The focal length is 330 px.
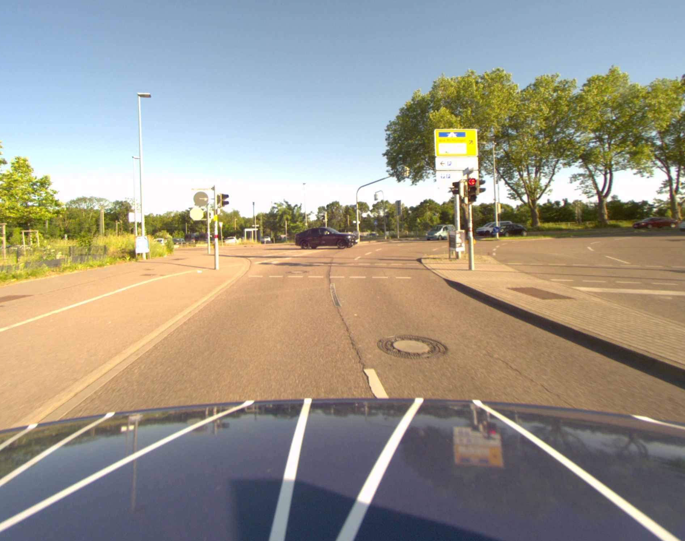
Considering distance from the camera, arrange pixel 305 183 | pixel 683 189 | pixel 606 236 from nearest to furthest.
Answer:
pixel 606 236
pixel 305 183
pixel 683 189

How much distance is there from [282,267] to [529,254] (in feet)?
41.4

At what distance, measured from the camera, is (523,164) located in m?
47.6

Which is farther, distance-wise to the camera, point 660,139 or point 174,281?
point 660,139

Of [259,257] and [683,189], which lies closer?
[259,257]

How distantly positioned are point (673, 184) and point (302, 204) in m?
55.3

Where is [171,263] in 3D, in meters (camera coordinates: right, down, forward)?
(-8.14, -0.33, 14.69)

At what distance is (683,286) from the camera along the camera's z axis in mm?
9388

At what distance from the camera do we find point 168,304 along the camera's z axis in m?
7.32

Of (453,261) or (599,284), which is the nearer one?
(599,284)

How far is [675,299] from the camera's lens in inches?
310

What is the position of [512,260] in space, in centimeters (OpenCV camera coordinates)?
(730, -54, 1534)

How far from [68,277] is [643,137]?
241ft

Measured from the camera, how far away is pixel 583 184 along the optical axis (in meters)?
52.0

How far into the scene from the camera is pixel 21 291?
7.99 m

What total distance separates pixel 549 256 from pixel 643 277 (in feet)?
19.0

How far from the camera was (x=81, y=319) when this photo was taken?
5.90 metres

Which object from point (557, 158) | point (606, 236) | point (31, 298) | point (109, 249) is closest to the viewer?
point (31, 298)

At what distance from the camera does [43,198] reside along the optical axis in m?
18.3

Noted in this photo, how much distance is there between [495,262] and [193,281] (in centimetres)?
1181

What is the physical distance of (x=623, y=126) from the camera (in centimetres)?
4744

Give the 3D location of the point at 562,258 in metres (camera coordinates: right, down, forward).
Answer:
(9.63, -0.65, 15.84)

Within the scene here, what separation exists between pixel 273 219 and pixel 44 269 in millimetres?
43711
